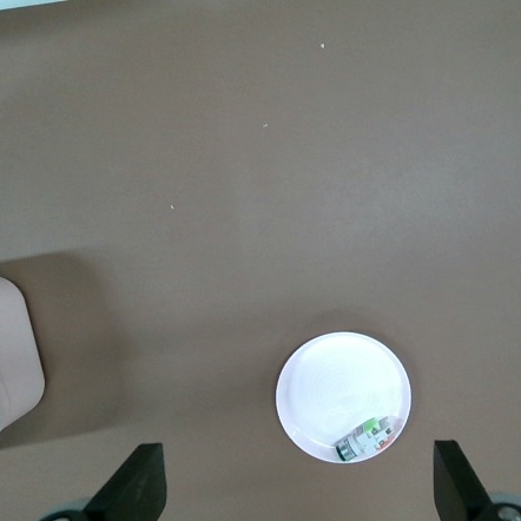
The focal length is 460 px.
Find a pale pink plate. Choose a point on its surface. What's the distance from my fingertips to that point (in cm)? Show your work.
Where the fingertips would meet: pixel (299, 450), depth ≈ 16.4 cm
Pale pink plate: pixel (327, 395), depth ≈ 63.2 cm
Ahead = object depth - fingertip depth = 63.2 - 16.4 = 46.8 cm
Right of the fingertips ≈ 0.8 cm
Down from the fingertips ≈ 9.3 cm
Total distance = √(ahead² + right² + down²) = √(46.8² + 0.8² + 9.3²) = 47.7 cm
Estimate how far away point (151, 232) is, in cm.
62.1
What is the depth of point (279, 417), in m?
0.642
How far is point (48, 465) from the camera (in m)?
0.649
